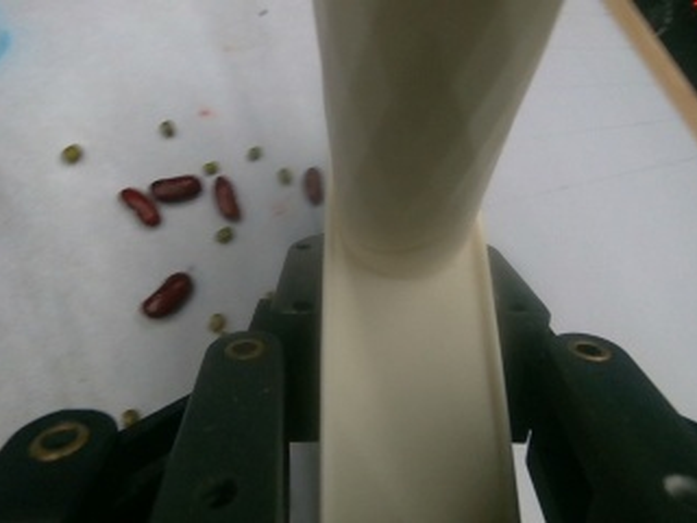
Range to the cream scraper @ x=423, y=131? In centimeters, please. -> 6.2
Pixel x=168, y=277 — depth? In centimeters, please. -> 13.8
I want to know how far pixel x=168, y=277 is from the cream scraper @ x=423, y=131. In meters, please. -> 0.100
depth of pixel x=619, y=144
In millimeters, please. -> 271
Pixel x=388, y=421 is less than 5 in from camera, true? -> yes
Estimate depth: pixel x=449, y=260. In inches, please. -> 3.5
